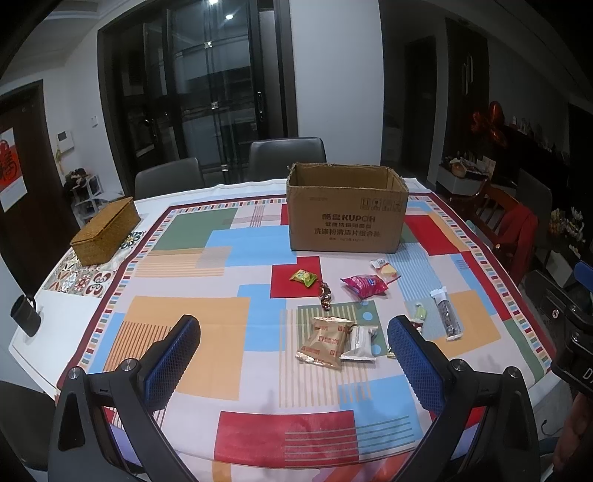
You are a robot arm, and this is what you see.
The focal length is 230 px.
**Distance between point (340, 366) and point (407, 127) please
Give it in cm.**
370 cm

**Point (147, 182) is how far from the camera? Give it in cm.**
89 cm

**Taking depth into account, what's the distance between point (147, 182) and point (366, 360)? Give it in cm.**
111 cm

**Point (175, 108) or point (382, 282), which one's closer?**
point (382, 282)

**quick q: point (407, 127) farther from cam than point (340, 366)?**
yep

